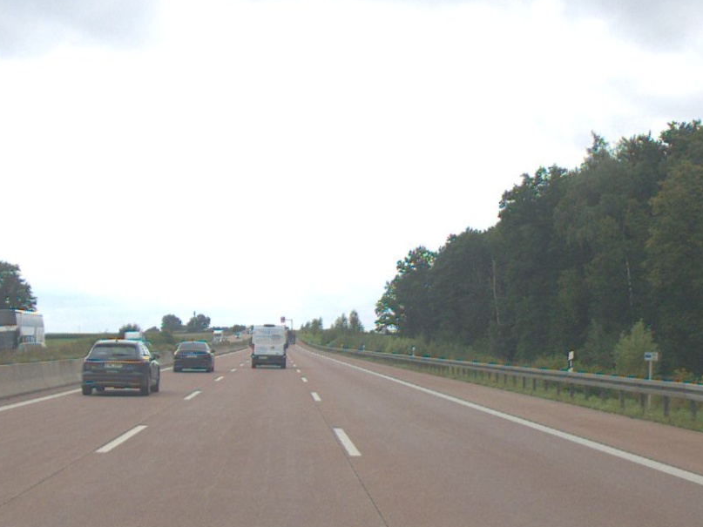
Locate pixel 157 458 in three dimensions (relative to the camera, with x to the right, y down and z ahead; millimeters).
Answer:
(-2527, 2415, 18179)

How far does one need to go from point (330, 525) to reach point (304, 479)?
13.2 feet

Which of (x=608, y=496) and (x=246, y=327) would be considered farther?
(x=246, y=327)

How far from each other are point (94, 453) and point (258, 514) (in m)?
6.83

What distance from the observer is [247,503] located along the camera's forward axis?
43.9 ft

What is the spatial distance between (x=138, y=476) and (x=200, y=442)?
5.13 metres

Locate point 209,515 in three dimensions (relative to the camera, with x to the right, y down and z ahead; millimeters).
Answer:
(-1263, 2132, 12420)

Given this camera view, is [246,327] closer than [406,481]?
No

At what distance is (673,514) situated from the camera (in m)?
12.8

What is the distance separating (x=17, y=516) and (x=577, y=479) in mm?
6787

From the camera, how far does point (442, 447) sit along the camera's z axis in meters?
20.8

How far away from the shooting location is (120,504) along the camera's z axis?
13.1 meters

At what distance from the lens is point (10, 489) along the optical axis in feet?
47.1

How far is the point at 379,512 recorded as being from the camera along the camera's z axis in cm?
1274

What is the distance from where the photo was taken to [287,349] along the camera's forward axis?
79.8m

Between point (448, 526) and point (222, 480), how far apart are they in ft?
14.2

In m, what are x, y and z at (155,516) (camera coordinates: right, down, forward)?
(-1.73, 2.12, 12.31)

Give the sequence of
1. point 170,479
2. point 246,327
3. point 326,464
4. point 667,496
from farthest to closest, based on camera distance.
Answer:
point 246,327, point 326,464, point 170,479, point 667,496

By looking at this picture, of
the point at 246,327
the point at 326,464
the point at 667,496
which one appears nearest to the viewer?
the point at 667,496

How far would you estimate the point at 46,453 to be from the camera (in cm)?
1898

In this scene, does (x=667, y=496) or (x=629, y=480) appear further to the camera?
(x=629, y=480)

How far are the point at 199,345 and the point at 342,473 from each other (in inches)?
1968

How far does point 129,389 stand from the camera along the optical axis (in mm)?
36822
